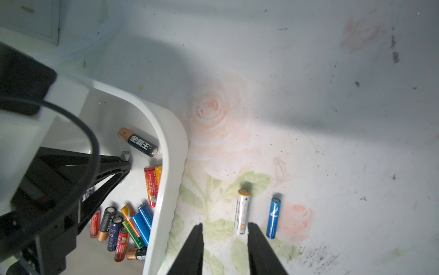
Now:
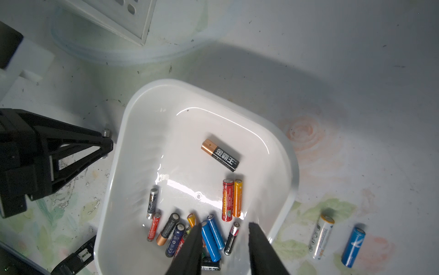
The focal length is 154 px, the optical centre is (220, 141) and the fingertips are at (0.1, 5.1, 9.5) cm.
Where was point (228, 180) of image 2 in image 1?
[150, 166]
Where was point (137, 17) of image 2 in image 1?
[38, 16]
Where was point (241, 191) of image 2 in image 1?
[160, 175]
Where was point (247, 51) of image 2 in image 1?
[147, 36]
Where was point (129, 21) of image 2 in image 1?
[27, 21]
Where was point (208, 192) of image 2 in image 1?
[137, 181]
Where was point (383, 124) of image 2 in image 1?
[278, 90]
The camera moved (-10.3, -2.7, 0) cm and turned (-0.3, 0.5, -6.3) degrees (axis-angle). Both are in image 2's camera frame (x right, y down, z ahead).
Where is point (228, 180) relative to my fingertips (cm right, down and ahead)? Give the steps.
In image 1: (150, 166)
Lens distortion: small
With the camera's turn undone = (150, 166) rotated by (0.3, -0.5, 6.3) degrees = (146, 157)
Shift in x = 146 - 228 = -82 px
Pixels from centre = 146 - 220 = -74 px
Depth = (focal length · move right - pixels from centre · move ahead) / shift = (154 · (-10.3) - (-74) · 0) / (-82) = (-1586.2 - 0) / (-82) = -1586.2 / (-82) = 19.3 cm
Right of the camera ≈ 1.1 cm
Down from the camera ≈ 4.6 cm
From the fingertips = (right, down, depth) - fingertips = (1.1, 4.6, 19.3) - (0.1, 5.1, 9.5) = (1.0, -0.5, 9.8) cm
Is that point where the fingertips would close? no
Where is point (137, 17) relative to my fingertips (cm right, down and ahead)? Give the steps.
In image 1: (38, 16)
Lens distortion: small
With the camera's turn undone = (38, 16) rotated by (0.3, -0.5, 6.3) degrees = (49, -6)
Shift in x = 49 - 137 = -88 px
Pixels from centre = 49 - 220 = -171 px
Depth = (focal length · move right - pixels from centre · move ahead) / shift = (154 · (-10.3) - (-171) · 0) / (-88) = (-1586.2 - 0) / (-88) = -1586.2 / (-88) = 18.0 cm
Right of the camera ≈ -9.6 cm
Down from the camera ≈ -13.5 cm
From the fingertips = (right, down, depth) - fingertips = (-9.6, -13.5, 18.0) - (0.1, 5.1, 9.5) = (-9.7, -18.6, 8.5) cm
Is that point where the fingertips would close? no
